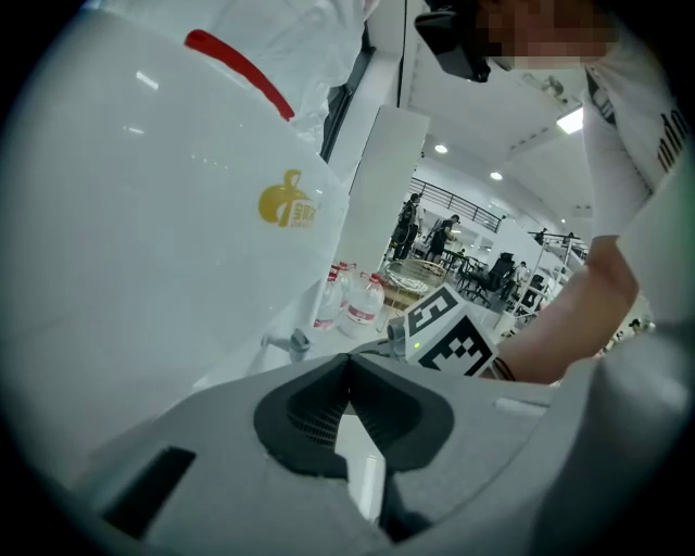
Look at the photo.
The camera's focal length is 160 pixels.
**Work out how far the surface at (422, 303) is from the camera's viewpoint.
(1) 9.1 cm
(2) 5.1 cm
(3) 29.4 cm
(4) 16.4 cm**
4

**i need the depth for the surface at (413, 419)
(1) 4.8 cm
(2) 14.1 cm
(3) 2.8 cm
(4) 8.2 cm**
1

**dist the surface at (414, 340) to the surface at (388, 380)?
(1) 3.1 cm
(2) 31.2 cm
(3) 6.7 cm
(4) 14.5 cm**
3

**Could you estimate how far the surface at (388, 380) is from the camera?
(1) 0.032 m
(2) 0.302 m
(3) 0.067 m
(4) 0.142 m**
3

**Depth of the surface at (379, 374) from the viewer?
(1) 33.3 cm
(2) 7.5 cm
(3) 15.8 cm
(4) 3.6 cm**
2

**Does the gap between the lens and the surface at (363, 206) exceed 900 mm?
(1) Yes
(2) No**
1

